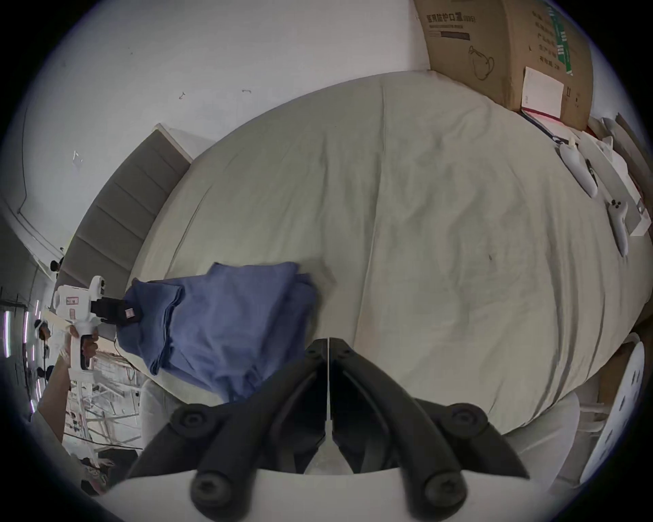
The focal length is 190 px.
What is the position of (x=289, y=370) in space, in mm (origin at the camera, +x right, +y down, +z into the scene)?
(-16, 46, 73)

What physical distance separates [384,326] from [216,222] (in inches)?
14.93

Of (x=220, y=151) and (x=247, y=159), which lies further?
(x=220, y=151)

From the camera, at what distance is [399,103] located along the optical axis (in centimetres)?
36.6

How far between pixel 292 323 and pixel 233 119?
116.6 centimetres

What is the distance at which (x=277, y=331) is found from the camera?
0.18 m

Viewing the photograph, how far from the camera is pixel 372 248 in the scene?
209 millimetres

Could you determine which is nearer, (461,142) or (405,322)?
(405,322)

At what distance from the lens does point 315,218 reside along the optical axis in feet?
0.86

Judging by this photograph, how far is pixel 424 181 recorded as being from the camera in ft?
0.74

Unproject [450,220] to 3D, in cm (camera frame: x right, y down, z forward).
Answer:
(14.3, -4.8, 19.0)

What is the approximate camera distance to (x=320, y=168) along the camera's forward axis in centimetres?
31.4

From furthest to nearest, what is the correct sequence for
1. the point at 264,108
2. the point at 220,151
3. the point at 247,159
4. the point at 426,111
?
the point at 264,108, the point at 220,151, the point at 247,159, the point at 426,111

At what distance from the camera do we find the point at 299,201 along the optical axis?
29.1cm

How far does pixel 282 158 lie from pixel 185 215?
35.0 centimetres

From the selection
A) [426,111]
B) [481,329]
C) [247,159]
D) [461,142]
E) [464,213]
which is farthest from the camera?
[247,159]

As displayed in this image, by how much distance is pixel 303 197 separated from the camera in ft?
0.96

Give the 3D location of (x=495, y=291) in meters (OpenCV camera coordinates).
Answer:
(0.165, 0.029, 0.140)

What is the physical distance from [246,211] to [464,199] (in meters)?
0.35

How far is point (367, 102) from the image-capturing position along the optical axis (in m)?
0.42

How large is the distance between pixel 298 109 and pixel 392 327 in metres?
0.78

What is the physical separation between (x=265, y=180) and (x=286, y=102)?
0.74 m
